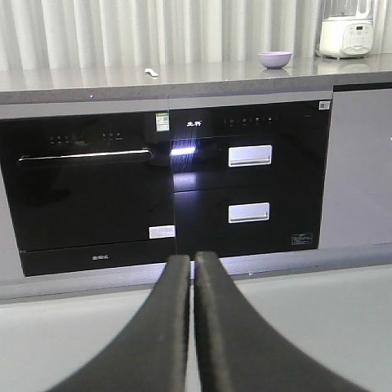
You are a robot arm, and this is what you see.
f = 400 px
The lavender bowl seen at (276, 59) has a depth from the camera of 1.55 metres.
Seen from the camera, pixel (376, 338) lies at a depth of 1.37 metres.
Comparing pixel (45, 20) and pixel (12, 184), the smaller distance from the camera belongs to pixel (12, 184).
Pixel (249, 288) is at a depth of 1.64 metres.
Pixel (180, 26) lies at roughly 1.88 metres from the camera.
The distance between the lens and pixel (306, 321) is 1.46 metres.
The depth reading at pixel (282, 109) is 1.43 metres.
